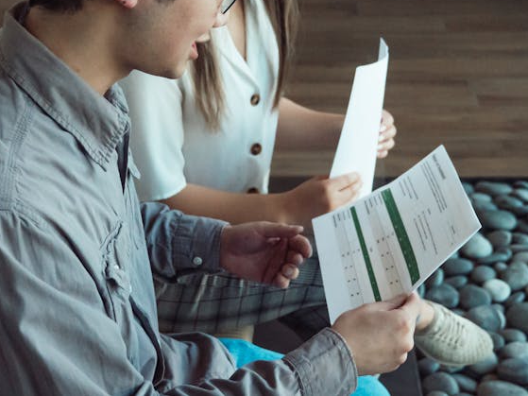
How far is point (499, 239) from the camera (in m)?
2.49
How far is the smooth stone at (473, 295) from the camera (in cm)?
223.2
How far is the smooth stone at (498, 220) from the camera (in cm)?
255.3
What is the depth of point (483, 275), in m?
2.34
